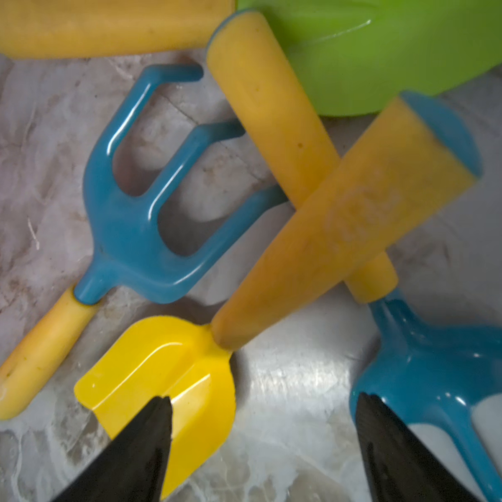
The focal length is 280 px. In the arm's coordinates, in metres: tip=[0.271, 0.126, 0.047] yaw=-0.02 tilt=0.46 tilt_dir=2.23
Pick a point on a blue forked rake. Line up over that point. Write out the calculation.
Blue forked rake: pixel (448, 369)
Going straight down, the gripper lands at: (291, 358)
Offset right in the image ≈ 0.062 m
Offset up in the image ≈ 0.007 m (as if seen from straight overhead; perspective puts the point's pixel below the landing spot)
Image right, in the arm's axes = (cos(yaw), sin(yaw)) = (cos(-0.02), sin(-0.02)) = (1.000, -0.020)
Image up, in the arm's axes = (-sin(yaw), cos(yaw)) = (0.020, 1.000)
Move = offset right · image right + offset up · image up = 0.062 · (1.000, -0.020) + 0.007 · (0.020, 1.000) = (0.062, 0.006) m
Goal = tip + move = (0.271, 0.126) + (0.062, 0.006) = (0.333, 0.132) m
Length of the move = √(0.062² + 0.006²) = 0.062 m
Lined up already (within 0.02 m)? 0.062 ≥ 0.02, so no
